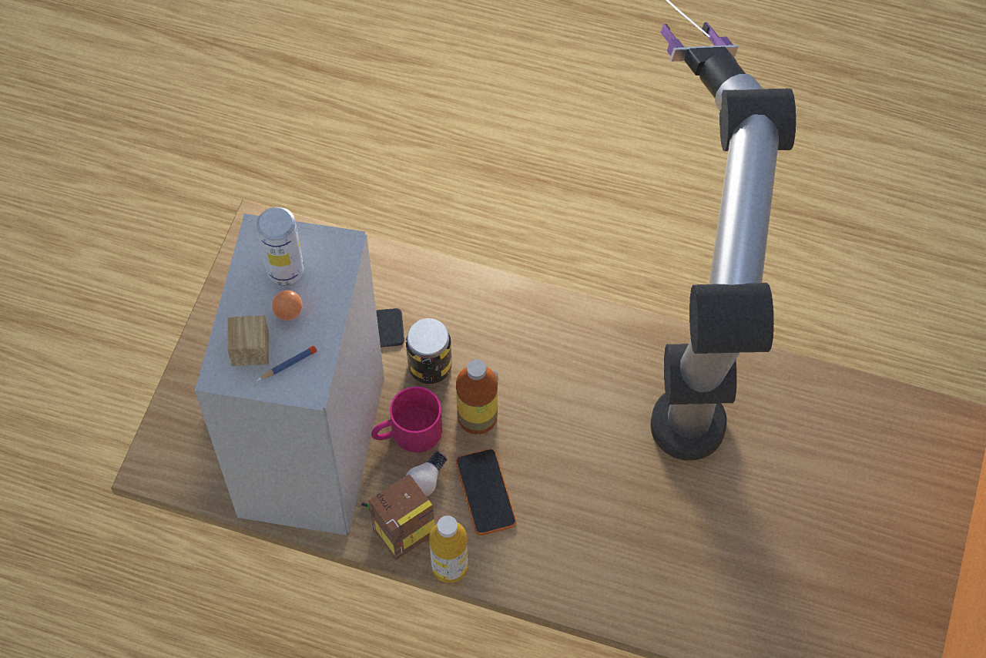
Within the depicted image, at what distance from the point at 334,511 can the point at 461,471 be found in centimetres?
23.8

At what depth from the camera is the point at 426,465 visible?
9.414ft

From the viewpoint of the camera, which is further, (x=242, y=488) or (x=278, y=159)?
(x=278, y=159)

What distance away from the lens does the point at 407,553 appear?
2.84 metres

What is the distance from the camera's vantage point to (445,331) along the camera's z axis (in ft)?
9.55

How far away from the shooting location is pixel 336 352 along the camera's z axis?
2489mm

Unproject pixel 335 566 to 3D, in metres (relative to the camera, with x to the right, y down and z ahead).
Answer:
(-0.324, 0.488, 3.657)

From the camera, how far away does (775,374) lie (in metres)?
2.99

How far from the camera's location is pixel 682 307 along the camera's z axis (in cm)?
394.2

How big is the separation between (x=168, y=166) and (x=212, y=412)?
1.71 m

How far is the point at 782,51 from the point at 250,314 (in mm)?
2137

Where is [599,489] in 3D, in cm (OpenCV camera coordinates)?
(17.4, 26.1, 289.5)

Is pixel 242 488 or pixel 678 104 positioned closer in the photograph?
pixel 242 488

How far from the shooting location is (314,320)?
251.3cm

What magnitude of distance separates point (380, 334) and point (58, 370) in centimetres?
113.9

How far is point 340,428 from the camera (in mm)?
2609

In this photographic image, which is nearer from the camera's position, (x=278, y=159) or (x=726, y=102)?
(x=726, y=102)

